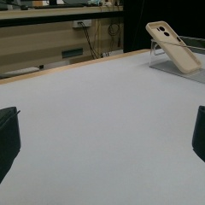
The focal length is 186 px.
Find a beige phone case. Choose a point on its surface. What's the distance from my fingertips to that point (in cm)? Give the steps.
Where the fingertips would meet: at (101, 114), depth: about 11.4 cm
Beige phone case: at (173, 46), depth: about 48.1 cm
Forward = object depth - fingertip depth = 48.1 - 11.4 = 36.7 cm
Right of the fingertips: about 22.0 cm
Down from the fingertips: about -15.4 cm
Straight-line distance = sqrt(forward^2 + right^2 + down^2) = sqrt(36.7^2 + 22.0^2 + (-15.4)^2) = 45.5 cm
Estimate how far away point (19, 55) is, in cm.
143.3
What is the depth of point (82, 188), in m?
0.185
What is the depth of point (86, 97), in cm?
36.1
